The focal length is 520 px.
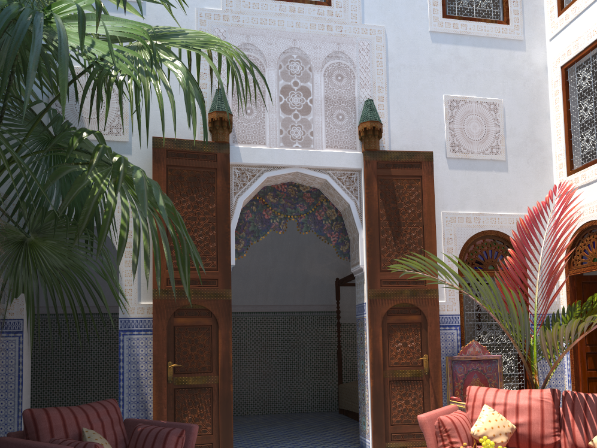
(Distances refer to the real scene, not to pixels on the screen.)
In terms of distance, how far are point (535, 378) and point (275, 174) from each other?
7.94 ft

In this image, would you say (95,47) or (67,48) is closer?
(67,48)

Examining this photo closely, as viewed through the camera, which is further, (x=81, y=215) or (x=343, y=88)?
(x=343, y=88)

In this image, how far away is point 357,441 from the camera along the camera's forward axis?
4478mm

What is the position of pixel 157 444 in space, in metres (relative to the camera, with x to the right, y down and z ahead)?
(-0.73, 1.13, 2.58)

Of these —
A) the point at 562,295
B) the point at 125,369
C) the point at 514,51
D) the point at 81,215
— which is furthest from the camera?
the point at 514,51

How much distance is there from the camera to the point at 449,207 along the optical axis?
4508 mm

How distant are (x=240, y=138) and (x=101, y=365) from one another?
12.0ft

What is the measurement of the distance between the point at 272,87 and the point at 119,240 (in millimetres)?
1882

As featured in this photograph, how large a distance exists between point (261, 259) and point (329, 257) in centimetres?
92

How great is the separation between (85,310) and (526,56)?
17.9 feet

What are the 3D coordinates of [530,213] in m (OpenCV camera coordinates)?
(1.66, -0.07, 3.80)

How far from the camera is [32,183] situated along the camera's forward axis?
3741 millimetres

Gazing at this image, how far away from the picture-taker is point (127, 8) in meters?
2.74

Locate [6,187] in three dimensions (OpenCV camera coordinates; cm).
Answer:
(-210, -25, 387)

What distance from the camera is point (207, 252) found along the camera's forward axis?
3948 mm

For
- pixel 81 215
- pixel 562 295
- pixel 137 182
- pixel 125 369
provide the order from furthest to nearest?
pixel 562 295
pixel 125 369
pixel 81 215
pixel 137 182

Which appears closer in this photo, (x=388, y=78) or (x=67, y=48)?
(x=67, y=48)

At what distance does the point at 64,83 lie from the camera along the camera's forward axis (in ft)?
6.39

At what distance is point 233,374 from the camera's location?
6.50 metres

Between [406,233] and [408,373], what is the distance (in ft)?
3.68

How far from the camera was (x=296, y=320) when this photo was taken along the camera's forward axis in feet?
22.4

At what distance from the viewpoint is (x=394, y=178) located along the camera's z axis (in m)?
4.36
